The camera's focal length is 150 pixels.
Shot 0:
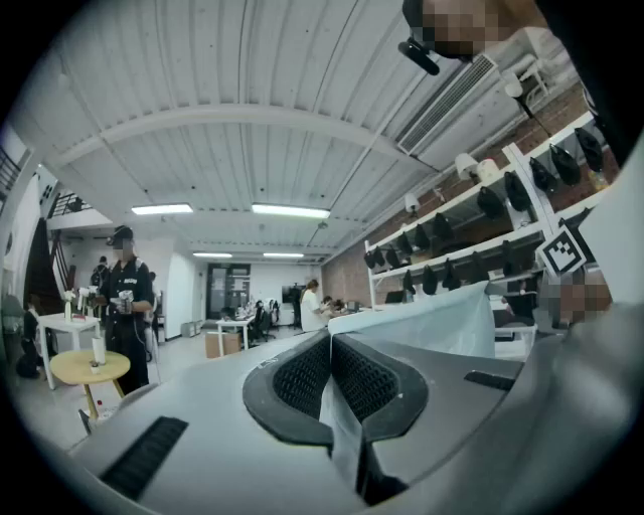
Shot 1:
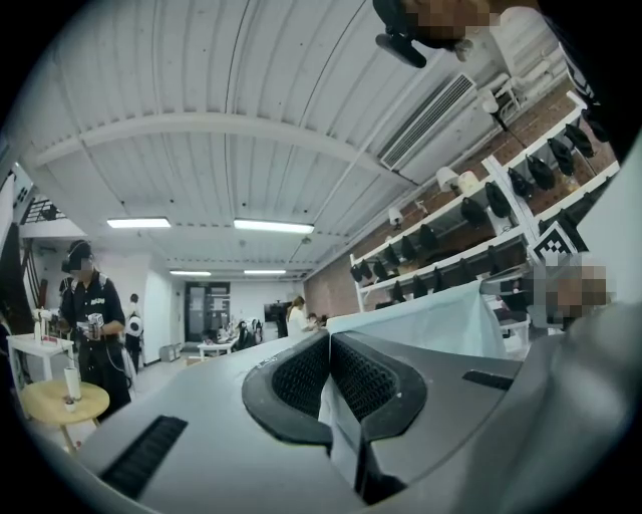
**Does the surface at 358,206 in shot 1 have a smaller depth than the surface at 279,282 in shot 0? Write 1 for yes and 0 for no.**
1

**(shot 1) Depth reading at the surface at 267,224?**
2.08 metres.

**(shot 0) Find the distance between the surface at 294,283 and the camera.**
5.59 metres.

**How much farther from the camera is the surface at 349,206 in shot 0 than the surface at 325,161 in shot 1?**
1.21 metres.

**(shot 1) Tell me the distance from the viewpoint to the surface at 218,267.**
3.92 metres.

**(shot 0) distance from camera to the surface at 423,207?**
1.95 metres.

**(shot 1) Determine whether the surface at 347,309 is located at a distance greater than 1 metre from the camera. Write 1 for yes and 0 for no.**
1

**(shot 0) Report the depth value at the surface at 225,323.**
2.34 metres.

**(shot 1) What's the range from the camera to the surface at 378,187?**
2.19 metres.

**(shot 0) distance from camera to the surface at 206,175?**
1.69 metres.

